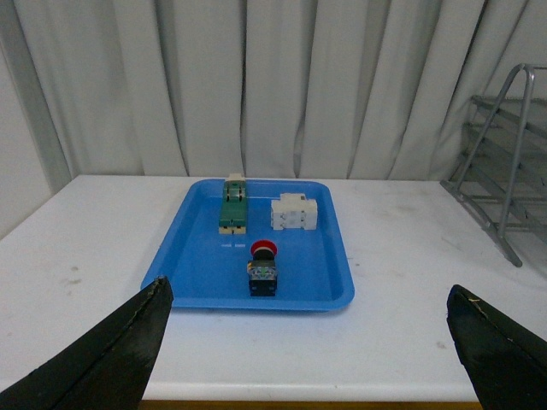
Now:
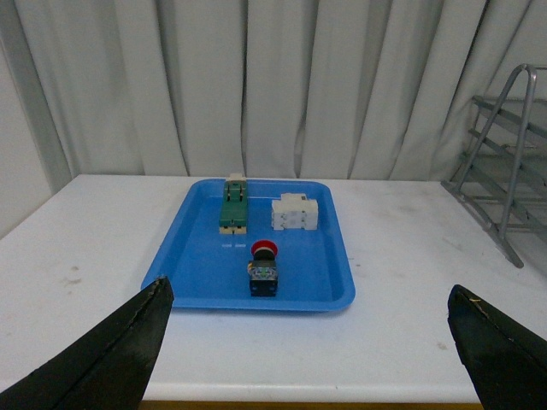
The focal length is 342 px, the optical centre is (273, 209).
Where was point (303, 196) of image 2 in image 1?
[303, 196]
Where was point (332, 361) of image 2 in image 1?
[331, 361]
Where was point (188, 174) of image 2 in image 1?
[187, 174]
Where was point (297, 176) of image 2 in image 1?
[297, 176]
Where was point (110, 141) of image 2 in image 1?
[110, 141]
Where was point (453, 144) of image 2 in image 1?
[452, 144]
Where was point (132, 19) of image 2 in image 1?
[131, 19]
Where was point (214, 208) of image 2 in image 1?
[213, 208]
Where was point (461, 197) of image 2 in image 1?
[460, 197]
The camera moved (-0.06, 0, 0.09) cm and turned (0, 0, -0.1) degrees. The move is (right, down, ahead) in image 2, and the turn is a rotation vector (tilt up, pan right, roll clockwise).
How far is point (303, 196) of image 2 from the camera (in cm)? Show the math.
Same point in image 1: (303, 196)
Lens distortion: small
With the camera's turn undone = (303, 196) rotated by (0, 0, 0.1) degrees = (303, 196)
Disparity in x = 303 − 303 = 0 px, too small to triangulate
Depth ≈ 62.0 cm
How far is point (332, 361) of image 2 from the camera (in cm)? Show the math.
Same point in image 1: (331, 361)
Lens distortion: small
With the camera's turn undone = (331, 361) rotated by (0, 0, 0.1) degrees = (331, 361)
Disparity in x = 331 − 332 = -1 px, too small to triangulate
Depth ≈ 37.6 cm
